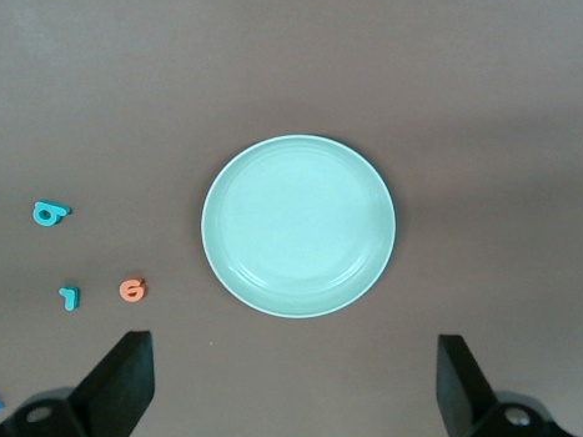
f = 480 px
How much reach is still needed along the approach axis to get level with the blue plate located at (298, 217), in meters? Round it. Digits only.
0.35

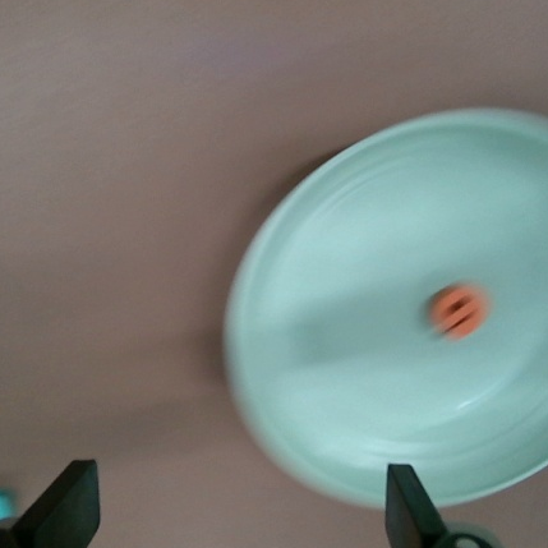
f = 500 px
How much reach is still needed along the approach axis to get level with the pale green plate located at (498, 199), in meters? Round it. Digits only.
0.08

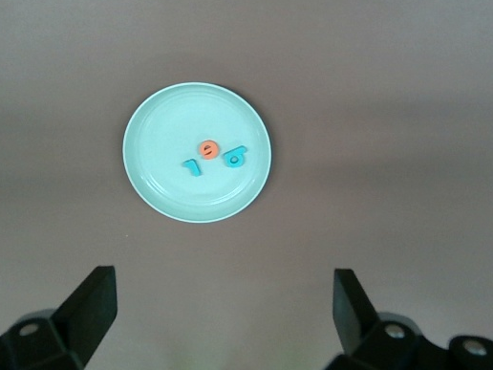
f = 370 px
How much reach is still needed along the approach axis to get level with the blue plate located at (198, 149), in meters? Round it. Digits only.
0.36

